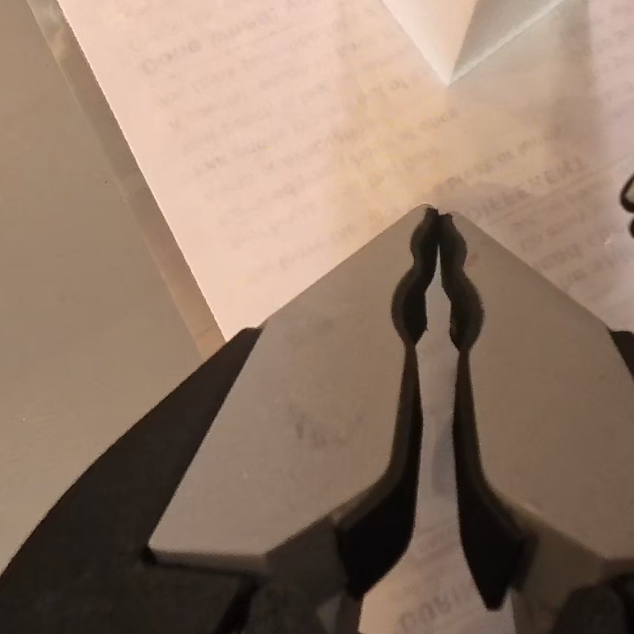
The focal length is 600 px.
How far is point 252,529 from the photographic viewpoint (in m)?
0.071

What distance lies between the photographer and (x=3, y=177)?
0.531 feet

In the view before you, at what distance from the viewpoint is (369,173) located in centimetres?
14.9

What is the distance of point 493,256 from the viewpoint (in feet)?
0.354

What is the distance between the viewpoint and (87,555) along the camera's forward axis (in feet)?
0.239
